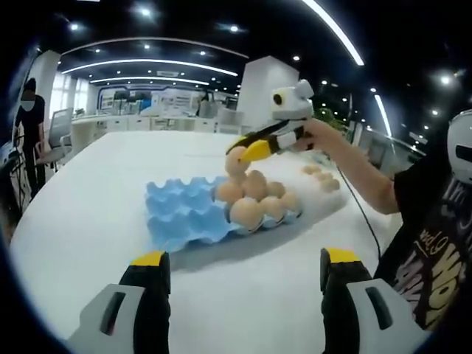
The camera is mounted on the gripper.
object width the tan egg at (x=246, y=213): 3.9 centimeters.
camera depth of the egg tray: 17.3 centimeters.
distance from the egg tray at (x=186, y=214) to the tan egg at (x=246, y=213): 7.2 centimeters.
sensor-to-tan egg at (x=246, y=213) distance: 18.2 centimeters.
